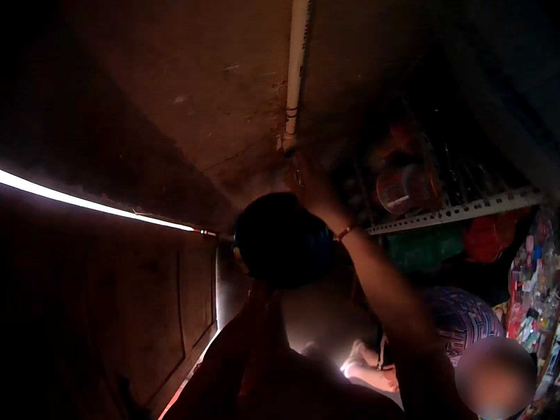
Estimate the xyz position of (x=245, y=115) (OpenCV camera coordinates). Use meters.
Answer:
(-0.063, -0.172, 0.361)

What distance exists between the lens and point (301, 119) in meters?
0.43

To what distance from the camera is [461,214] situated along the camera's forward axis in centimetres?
27.6

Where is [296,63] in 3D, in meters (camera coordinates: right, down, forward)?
(0.019, -0.196, 0.238)

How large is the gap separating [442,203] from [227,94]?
1.360 feet

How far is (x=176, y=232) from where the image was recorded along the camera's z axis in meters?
0.71

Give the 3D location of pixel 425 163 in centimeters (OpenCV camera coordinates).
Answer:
(28.1, -9.4, 34.2)

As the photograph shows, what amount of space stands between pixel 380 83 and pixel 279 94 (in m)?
0.22

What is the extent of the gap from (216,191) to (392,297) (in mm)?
604

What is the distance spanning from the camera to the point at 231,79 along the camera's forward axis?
0.26 meters

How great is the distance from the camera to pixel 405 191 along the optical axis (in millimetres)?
457

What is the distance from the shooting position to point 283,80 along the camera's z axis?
0.961 feet

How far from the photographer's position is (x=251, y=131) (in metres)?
0.43

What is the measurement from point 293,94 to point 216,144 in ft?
0.66

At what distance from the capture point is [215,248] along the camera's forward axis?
1264 millimetres

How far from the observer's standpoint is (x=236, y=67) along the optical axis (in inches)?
9.38
